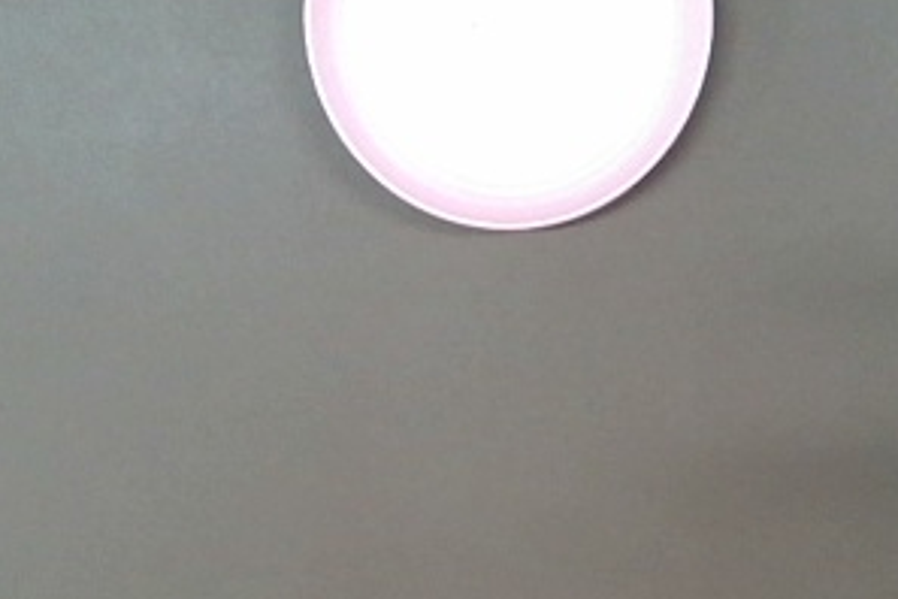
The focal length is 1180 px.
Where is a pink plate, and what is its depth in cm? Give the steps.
Position in the image: (509, 1)
Endpoints: (306, 15), (712, 15)
Size in the image = 712 − 306 = 406 px
Physical size ≈ 19.7 cm
Depth = focal length × physical size ÷ size in the image = 1180 × 19.7 ÷ 406 = 57.3 cm
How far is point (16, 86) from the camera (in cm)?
60.4
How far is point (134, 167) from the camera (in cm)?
61.1
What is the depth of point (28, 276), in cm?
62.6
